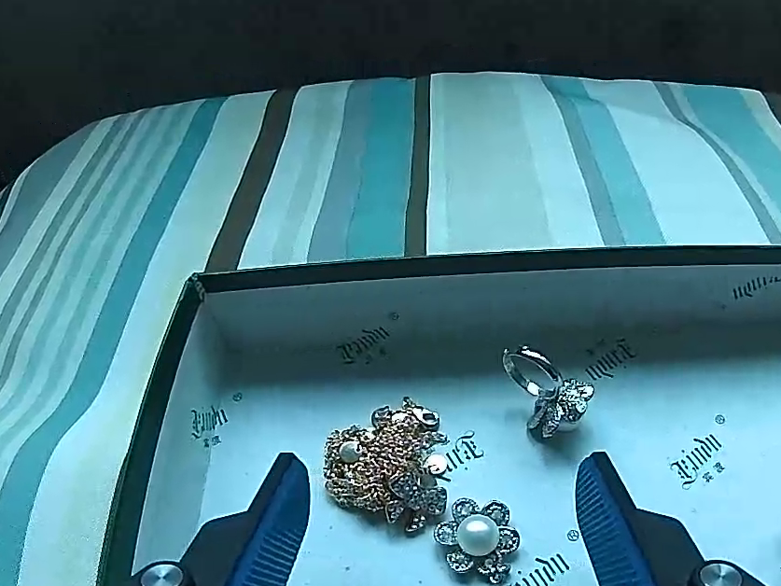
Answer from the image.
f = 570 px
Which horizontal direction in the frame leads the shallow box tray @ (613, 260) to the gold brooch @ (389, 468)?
left
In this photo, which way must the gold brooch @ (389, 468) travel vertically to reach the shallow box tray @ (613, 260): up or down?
up
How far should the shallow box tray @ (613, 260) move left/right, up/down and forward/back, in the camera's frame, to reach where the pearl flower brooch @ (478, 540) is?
4.0 cm to the left, then 7.3 cm down, then 2.3 cm back
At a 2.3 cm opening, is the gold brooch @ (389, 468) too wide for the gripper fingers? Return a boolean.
true
